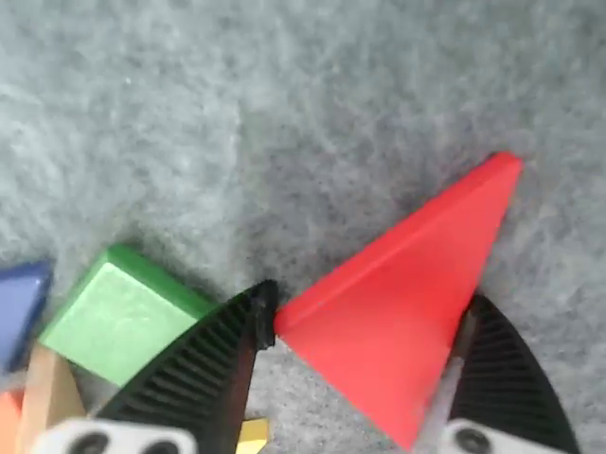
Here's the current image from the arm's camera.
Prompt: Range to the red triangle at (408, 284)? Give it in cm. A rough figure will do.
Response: 10 cm or so.

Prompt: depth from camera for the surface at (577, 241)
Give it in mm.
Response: Around 107 mm.

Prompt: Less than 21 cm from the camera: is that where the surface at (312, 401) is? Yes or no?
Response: Yes

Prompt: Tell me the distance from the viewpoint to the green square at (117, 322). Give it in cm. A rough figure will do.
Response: Roughly 11 cm from the viewpoint.

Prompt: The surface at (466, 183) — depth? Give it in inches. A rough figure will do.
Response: Close to 4 in.

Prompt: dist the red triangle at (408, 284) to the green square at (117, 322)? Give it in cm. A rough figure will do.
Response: Around 7 cm, point to point.

